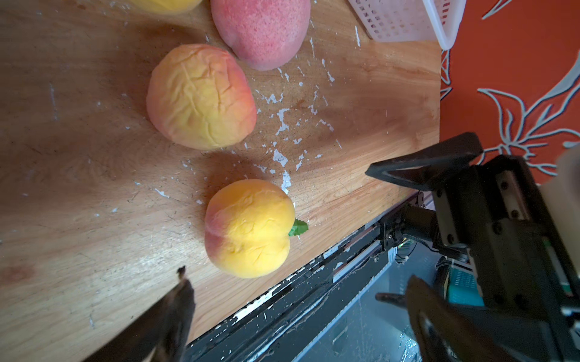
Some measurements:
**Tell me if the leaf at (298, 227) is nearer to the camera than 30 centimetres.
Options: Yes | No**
Yes

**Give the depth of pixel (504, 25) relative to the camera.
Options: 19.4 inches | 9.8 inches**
19.4 inches

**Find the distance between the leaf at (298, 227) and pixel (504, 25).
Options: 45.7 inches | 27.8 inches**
27.8 inches

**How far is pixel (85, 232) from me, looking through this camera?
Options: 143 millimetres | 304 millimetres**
143 millimetres

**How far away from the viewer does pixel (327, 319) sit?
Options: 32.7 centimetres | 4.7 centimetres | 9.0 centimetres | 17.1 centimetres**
32.7 centimetres

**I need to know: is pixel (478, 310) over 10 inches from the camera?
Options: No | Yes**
No

